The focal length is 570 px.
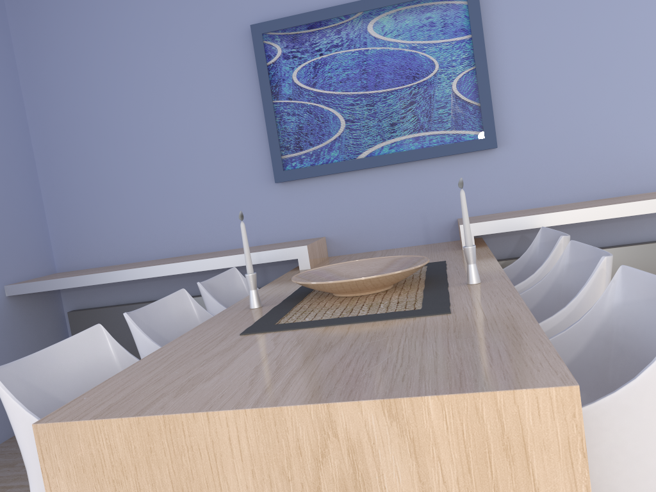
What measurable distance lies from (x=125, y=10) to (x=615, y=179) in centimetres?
298

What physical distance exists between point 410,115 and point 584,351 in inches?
75.9

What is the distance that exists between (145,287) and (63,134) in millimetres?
1105

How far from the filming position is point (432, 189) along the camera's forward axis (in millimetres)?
3193

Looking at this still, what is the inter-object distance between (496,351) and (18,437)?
1.09 meters

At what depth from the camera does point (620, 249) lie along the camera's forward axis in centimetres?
296

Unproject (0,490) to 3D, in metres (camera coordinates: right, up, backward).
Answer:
(-1.46, -1.09, -2.53)

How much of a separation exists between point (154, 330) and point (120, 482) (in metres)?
1.06

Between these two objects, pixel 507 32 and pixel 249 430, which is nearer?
pixel 249 430

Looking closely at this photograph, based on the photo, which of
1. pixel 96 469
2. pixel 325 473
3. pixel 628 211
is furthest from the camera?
pixel 628 211

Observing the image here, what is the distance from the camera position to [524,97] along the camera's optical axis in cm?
304

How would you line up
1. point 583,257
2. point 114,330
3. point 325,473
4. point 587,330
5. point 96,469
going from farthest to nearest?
point 114,330
point 583,257
point 587,330
point 96,469
point 325,473

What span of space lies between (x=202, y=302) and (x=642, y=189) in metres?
2.55

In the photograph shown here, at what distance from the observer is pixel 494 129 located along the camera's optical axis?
119 inches

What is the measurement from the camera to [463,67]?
302 cm

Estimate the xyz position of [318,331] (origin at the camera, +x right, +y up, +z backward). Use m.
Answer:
(-0.03, -0.23, -1.52)

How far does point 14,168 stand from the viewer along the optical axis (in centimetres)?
348

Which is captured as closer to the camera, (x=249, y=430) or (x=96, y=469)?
(x=249, y=430)

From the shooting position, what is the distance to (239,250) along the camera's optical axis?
3.30m

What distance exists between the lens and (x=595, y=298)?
1.59 meters

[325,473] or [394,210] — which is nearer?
[325,473]

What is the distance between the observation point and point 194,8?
3.35m

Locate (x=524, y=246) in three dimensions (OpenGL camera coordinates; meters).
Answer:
(1.09, 0.00, -3.13)
